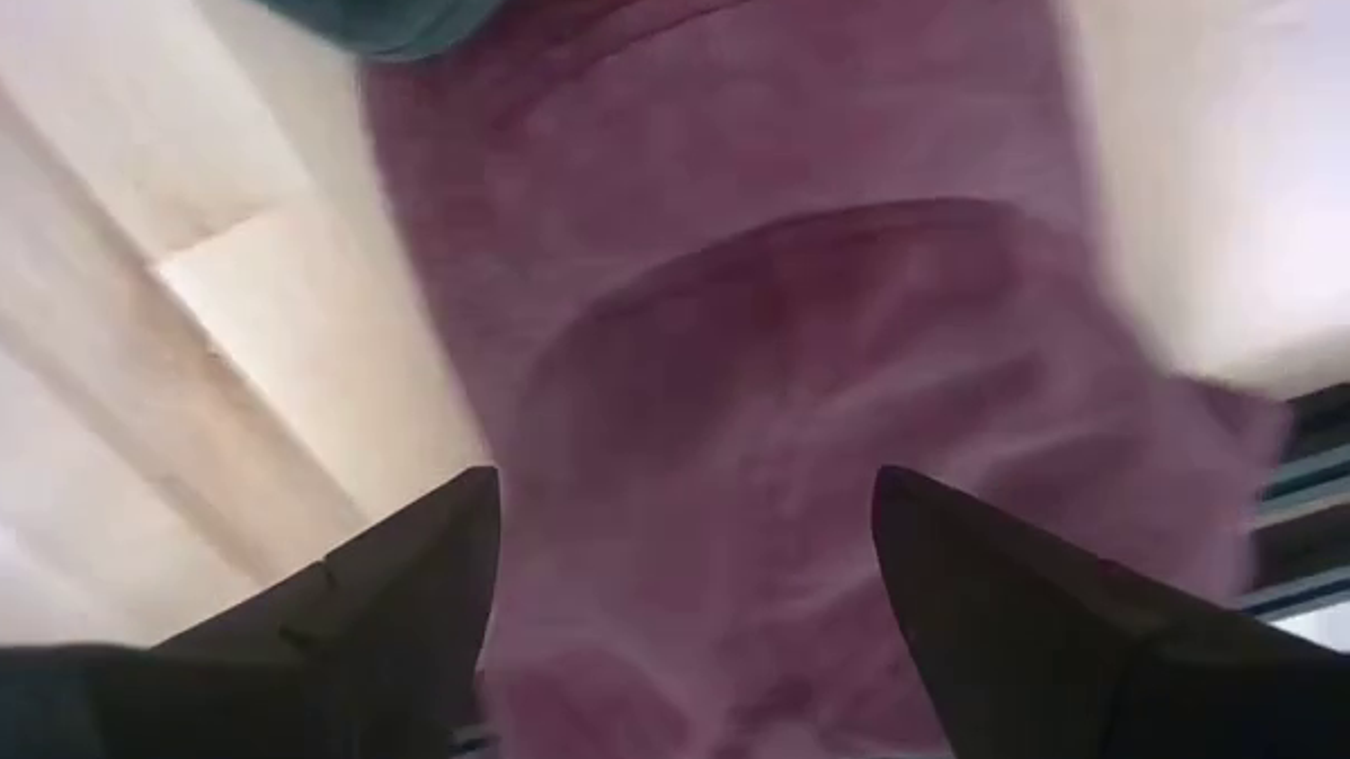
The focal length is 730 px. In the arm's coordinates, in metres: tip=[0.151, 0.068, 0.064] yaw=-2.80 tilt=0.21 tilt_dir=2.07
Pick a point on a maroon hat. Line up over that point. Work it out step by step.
Maroon hat: at (810, 417)
Where the gripper would land: (684, 438)
Gap right in the picture ≈ 0.021 m
Gap up in the picture ≈ 0.003 m
Picture right, in the arm's axes = (cos(yaw), sin(yaw)) = (cos(-2.80), sin(-2.80)) = (-0.942, -0.335)
Picture up, in the arm's axes = (-sin(yaw), cos(yaw)) = (0.335, -0.942)
Move = gap right * picture right + gap up * picture up = 0.021 * (-0.942, -0.335) + 0.003 * (0.335, -0.942) = (-0.019, -0.010) m
Goal = tip + move = (0.151, 0.068) + (-0.019, -0.010) = (0.132, 0.058) m
Distance to move = sqrt((-0.019)^2 + (-0.010)^2) = 0.021 m
Lined up already (within 0.02 m)? 0.021 >= 0.02, so no
